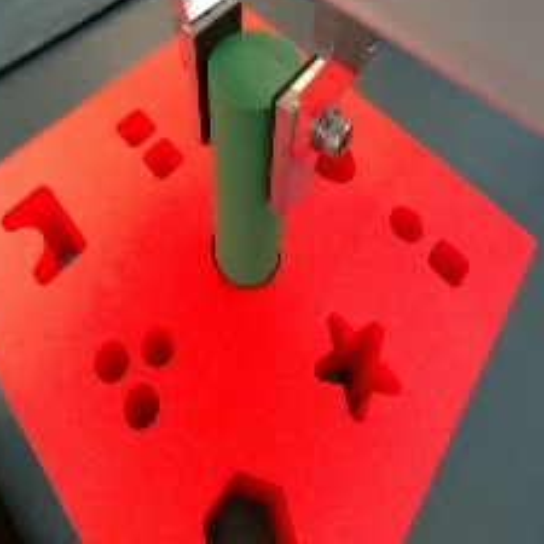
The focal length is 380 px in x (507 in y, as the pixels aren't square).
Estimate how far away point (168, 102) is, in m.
0.230
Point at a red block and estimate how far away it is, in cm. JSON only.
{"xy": [151, 388], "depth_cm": 15.9}
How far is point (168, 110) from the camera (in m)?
0.228
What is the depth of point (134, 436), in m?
0.148
